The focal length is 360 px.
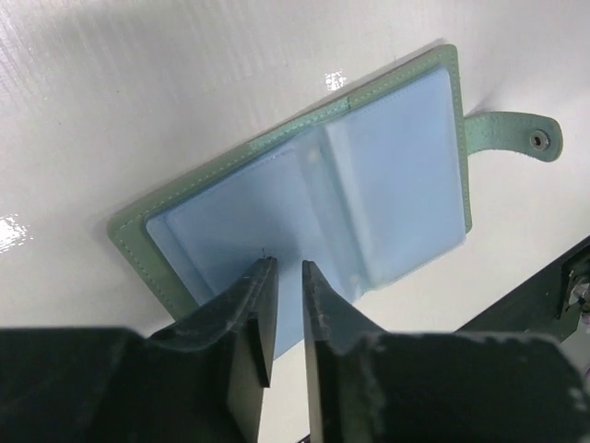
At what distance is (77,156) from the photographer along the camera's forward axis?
0.112 metres

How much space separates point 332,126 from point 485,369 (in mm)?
125

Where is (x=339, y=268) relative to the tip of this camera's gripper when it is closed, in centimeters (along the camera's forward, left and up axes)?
(2.5, -2.4, -0.5)

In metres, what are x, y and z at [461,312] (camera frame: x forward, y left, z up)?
(0.262, -0.119, -0.064)

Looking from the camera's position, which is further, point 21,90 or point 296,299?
point 296,299

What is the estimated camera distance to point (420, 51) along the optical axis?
0.155 metres

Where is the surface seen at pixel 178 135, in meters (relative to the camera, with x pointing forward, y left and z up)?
(0.123, 0.041, 0.031)

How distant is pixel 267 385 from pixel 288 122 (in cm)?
9.5

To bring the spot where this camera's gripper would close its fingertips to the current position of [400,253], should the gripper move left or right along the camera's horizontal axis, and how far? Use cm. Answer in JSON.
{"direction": "right", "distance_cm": 5.8}

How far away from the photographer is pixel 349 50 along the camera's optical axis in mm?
140

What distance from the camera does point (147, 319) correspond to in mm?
147

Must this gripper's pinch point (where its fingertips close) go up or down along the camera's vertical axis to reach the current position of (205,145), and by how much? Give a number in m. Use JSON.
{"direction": "up", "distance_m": 0.045}

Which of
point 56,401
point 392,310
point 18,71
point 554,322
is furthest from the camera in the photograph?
point 554,322

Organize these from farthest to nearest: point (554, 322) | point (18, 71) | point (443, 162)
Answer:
1. point (554, 322)
2. point (443, 162)
3. point (18, 71)

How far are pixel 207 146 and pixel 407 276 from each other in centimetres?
14.2

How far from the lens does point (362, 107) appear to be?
147 millimetres

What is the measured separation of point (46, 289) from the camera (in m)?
0.124

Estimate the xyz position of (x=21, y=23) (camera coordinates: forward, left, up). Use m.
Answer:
(0.094, 0.073, 0.053)

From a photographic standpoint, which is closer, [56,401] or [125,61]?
[56,401]

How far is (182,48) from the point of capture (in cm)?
11.3

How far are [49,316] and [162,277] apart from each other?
4.0 centimetres

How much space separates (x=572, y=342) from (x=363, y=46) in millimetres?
431

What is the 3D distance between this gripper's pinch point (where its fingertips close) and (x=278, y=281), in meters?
0.015

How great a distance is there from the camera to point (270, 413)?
208mm

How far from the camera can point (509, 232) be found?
24.7 cm

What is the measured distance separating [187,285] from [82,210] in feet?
0.154
